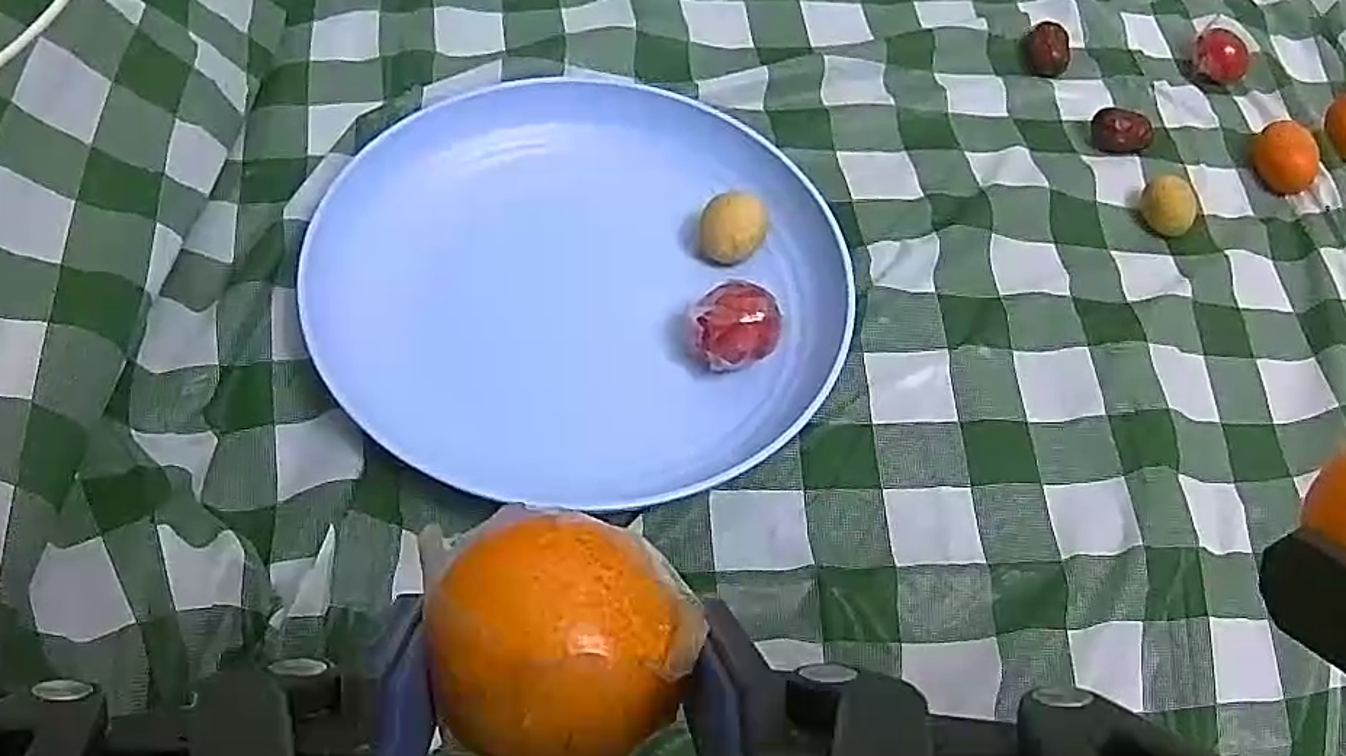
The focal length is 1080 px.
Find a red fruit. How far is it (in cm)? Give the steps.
Position in the image: (732, 331)
Edges: (692, 341), (778, 307)
Span in the image = √((778 − 692)² + (341 − 307)²) = 92 px
Physical span ≈ 3.3 cm
Depth = focal length × physical span / span in the image = 1080 × 3.3 / 92 = 38.7 cm
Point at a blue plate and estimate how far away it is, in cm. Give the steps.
Position in the image: (507, 273)
Edges: (299, 268), (854, 317)
Span in the image = √((854 − 299)² + (317 − 268)²) = 557 px
Physical span ≈ 20.1 cm
Depth = focal length × physical span / span in the image = 1080 × 20.1 / 557 = 39.0 cm
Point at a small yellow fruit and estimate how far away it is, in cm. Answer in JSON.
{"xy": [732, 227], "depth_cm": 40.5}
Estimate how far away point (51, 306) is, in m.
0.290
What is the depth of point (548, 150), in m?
0.440
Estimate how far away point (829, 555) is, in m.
0.350
